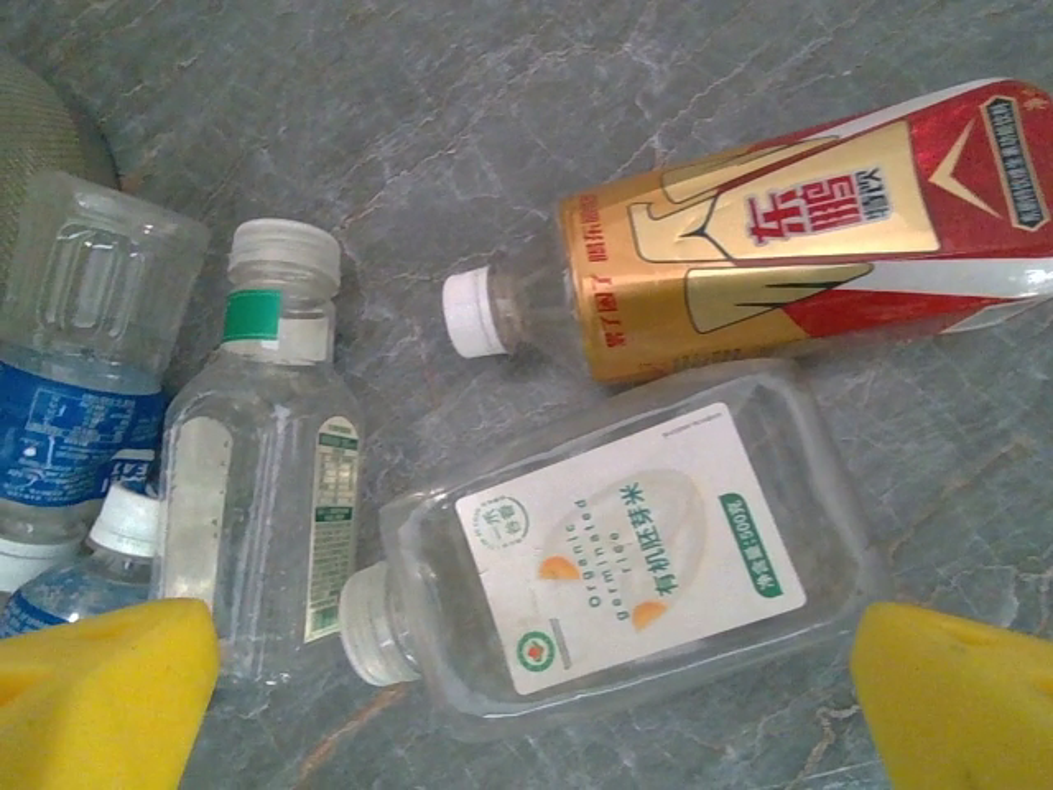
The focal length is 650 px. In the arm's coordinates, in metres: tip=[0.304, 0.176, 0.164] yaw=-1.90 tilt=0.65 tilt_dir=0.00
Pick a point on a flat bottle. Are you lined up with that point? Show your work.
Flat bottle: pixel (626, 568)
Spot straight below the gripper: (616, 560)
Error right in the image ≈ 0.003 m
Error up in the image ≈ -0.002 m
Image right, in the arm's axes = (cos(yaw), sin(yaw)) = (cos(-1.90), sin(-1.90)) = (-0.323, -0.946)
Image up, in the arm's axes = (-sin(yaw), cos(yaw)) = (0.946, -0.323)
Move = error right × image right + error up × image up = 0.003 × (-0.323, -0.946) + (-0.002) × (0.946, -0.323) = (-0.003, -0.002) m
New position = tip + move = (0.304, 0.176) + (-0.003, -0.002) = (0.301, 0.174) m
Distance to move = √((-0.003)² + (-0.002)²) = 0.004 m
Lined up (within 0.02 m)? 0.004 < 0.02, so yes
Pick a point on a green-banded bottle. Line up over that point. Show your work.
Green-banded bottle: pixel (272, 463)
Spot straight below the gripper: (616, 560)
Error right in the image ≈ -0.111 m
Error up in the image ≈ 0.030 m
Image right, in the arm's axes = (cos(yaw), sin(yaw)) = (cos(-1.90), sin(-1.90)) = (-0.323, -0.946)
Image up, in the arm's axes = (-sin(yaw), cos(yaw)) = (0.946, -0.323)
Move = error right × image right + error up × image up = -0.111 × (-0.323, -0.946) + 0.030 × (0.946, -0.323) = (0.064, 0.095) m
New position = tip + move = (0.304, 0.176) + (0.064, 0.095) = (0.368, 0.271) m
Distance to move = √(0.064² + 0.095²) = 0.115 m
Lined up before the move (within 0.02 m)? 0.115 ≥ 0.02, so no
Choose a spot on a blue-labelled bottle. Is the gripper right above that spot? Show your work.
Blue-labelled bottle: pixel (74, 387)
Spot straight below the gripper: (616, 560)
Error right in the image ≈ -0.194 m
Error up in the image ≈ 0.058 m
Image right, in the arm's axes = (cos(yaw), sin(yaw)) = (cos(-1.90), sin(-1.90)) = (-0.323, -0.946)
Image up, in the arm's axes = (-sin(yaw), cos(yaw)) = (0.946, -0.323)
Move = error right × image right + error up × image up = -0.194 × (-0.323, -0.946) + 0.058 × (0.946, -0.323) = (0.118, 0.165) m
New position = tip + move = (0.304, 0.176) + (0.118, 0.165) = (0.422, 0.341) m
Distance to move = √(0.118² + 0.165²) = 0.203 m
Lined up (within 0.02 m)? 0.203 ≥ 0.02, so no
